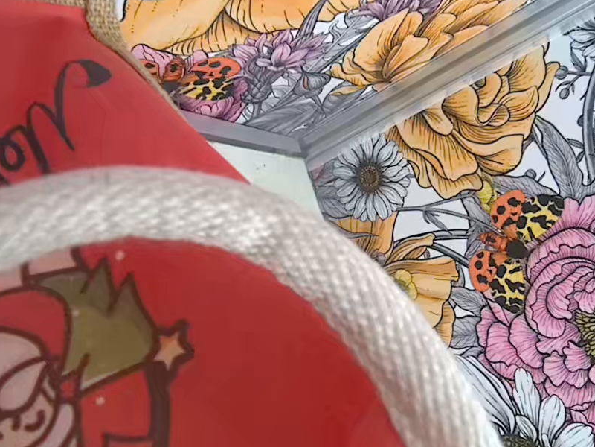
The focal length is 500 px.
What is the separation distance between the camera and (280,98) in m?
0.625

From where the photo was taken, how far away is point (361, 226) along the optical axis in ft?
2.547

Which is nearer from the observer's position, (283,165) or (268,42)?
(268,42)

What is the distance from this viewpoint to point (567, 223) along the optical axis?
63.2 centimetres

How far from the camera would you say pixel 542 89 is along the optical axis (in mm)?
645

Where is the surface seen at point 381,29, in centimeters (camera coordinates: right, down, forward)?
(9.1, -19.2, 54.5)

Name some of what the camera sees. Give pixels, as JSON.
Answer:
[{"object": "white rope handle", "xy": [130, 217]}]

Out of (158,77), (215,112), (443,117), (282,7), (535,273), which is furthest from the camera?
(443,117)

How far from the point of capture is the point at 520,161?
0.660 metres

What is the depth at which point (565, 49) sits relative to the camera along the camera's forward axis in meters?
0.630

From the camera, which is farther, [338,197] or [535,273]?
[338,197]

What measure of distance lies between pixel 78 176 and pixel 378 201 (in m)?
0.697

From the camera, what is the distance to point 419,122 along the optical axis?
2.380 ft

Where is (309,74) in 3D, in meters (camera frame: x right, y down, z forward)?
(0.016, -0.158, 0.588)

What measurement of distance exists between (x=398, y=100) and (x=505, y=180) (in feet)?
0.597

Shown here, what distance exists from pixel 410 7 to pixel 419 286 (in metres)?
0.367

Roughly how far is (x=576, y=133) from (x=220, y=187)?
0.665 meters

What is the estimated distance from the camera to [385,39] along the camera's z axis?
1.883 feet
